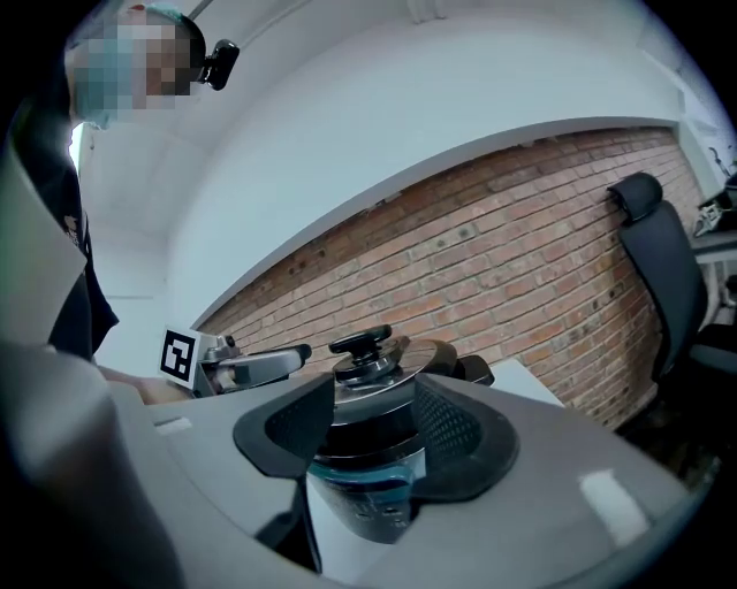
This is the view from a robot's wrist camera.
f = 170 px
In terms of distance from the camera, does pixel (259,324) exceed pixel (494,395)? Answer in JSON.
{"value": true}
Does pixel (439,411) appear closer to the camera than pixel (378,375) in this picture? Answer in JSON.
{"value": true}
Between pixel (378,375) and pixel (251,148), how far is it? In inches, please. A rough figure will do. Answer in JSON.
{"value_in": 56}
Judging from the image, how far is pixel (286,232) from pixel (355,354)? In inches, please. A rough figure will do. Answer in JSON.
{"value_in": 24}
